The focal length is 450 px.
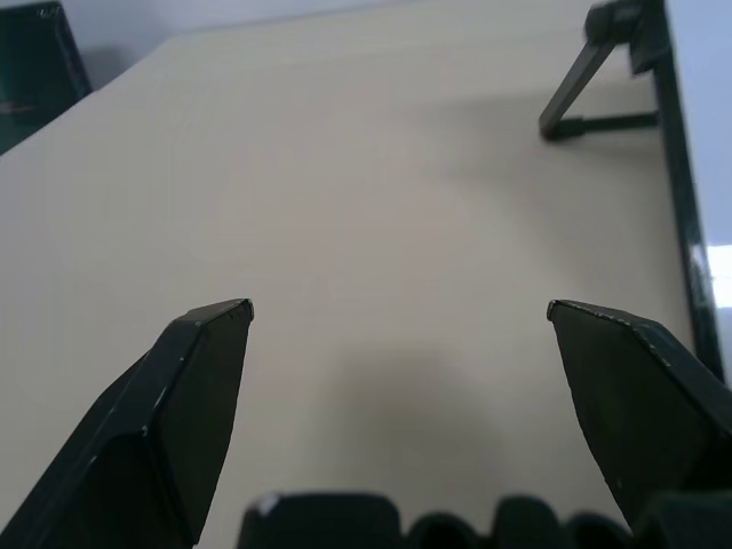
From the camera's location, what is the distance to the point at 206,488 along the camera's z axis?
73mm

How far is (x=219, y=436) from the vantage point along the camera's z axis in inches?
3.11

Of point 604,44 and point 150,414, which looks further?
point 604,44

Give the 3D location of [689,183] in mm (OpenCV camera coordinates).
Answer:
(97, -28, 135)

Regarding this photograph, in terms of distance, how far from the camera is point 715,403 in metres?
0.061

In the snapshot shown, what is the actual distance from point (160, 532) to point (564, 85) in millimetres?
224

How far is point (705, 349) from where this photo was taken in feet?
0.392

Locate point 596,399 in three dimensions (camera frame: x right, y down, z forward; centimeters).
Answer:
(4.2, 2.3, 8.3)

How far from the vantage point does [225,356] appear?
83mm

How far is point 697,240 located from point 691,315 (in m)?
0.022

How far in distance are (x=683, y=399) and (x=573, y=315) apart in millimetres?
31

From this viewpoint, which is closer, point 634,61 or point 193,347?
point 193,347

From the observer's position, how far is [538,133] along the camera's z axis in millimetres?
250

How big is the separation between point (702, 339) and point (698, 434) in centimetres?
7.6

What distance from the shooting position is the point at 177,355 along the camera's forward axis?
0.068 metres

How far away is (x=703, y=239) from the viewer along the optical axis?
12.7cm

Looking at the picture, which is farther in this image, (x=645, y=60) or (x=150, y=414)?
(x=645, y=60)

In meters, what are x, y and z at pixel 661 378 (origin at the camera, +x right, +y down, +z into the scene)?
(0.044, 0.015, 0.067)

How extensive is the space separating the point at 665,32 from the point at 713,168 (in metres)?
0.056

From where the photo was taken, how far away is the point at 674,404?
64 millimetres

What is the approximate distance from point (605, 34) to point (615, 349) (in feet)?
0.498
